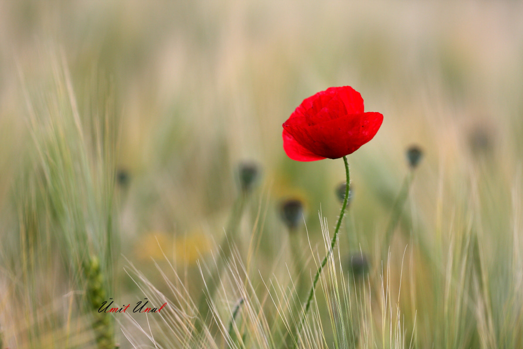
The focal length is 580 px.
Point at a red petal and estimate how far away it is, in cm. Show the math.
Location: (337, 133)
Opposite edges: (295, 139), (381, 125)
Size in the image = sqrt((381 - 295)^2 + (139 - 125)^2) = 87 px
Actual size: about 4.5 cm
Distance from the camera = focal length * actual size / size in the image = 580 * 4.5 / 87 = 30.0 cm
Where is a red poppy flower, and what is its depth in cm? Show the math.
Location: (329, 125)
Opposite edges: (284, 142), (379, 113)
Size in the image = sqrt((379 - 284)^2 + (142 - 113)^2) = 99 px
Actual size: about 5.3 cm
Distance from the camera = focal length * actual size / size in the image = 580 * 5.3 / 99 = 31.1 cm
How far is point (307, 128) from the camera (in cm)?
30.3
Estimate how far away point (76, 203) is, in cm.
41.3
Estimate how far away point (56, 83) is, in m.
0.442
